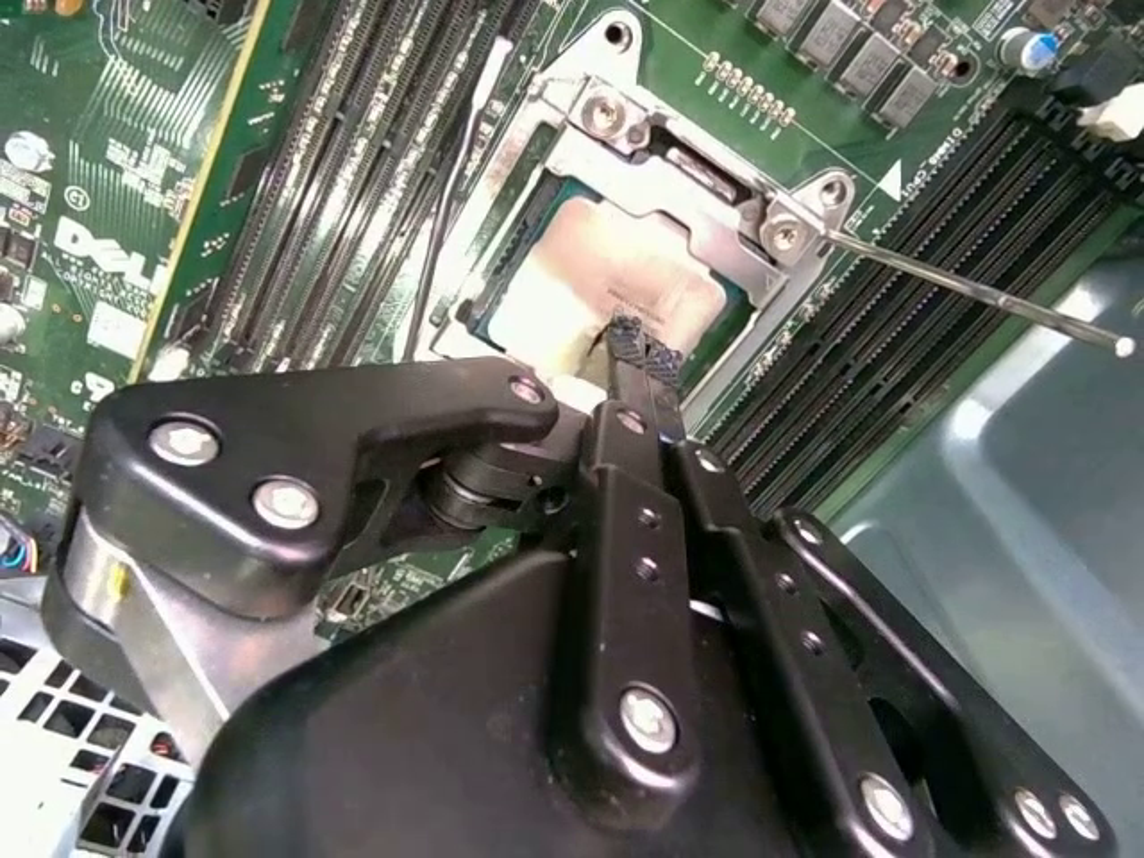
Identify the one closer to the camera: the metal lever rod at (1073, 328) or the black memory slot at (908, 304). The metal lever rod.
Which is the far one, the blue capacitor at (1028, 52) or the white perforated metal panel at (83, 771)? The white perforated metal panel.
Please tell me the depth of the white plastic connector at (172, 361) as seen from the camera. 15.2 cm.
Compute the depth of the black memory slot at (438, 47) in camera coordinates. 13.5 cm.
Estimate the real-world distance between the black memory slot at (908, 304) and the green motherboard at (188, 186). 16.3 cm.
